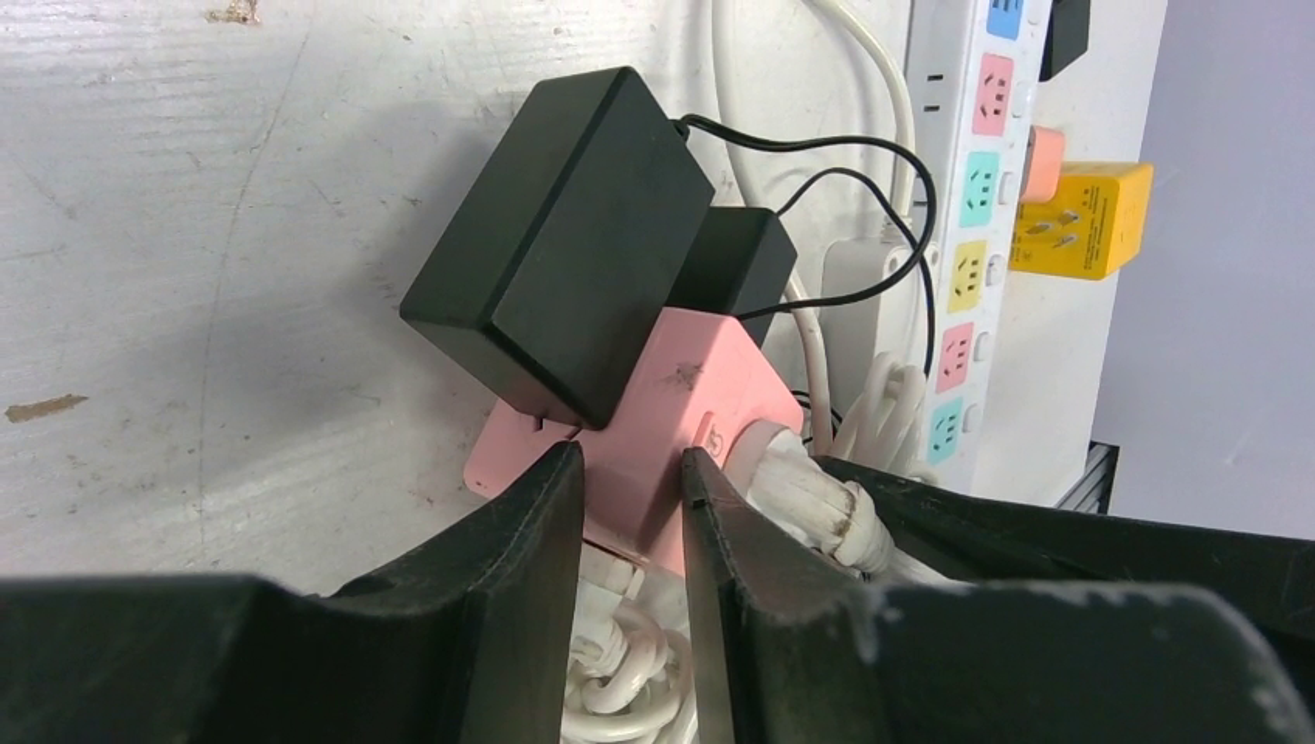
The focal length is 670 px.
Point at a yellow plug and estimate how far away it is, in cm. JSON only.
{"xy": [1075, 231], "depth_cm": 39.8}
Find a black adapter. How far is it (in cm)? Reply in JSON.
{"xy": [535, 295], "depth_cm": 13.5}
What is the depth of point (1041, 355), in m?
0.518
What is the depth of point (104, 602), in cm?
3.4
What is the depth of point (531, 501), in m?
0.106
